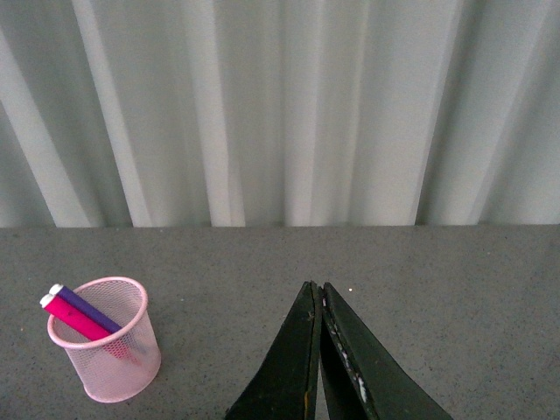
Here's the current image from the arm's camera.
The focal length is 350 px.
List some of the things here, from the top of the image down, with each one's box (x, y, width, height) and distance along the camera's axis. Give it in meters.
- white curtain: [0, 0, 560, 227]; 0.540 m
- pink mesh pen holder: [47, 276, 114, 126]; 0.332 m
- purple marker: [49, 284, 73, 49]; 0.327 m
- pink marker: [40, 294, 70, 46]; 0.316 m

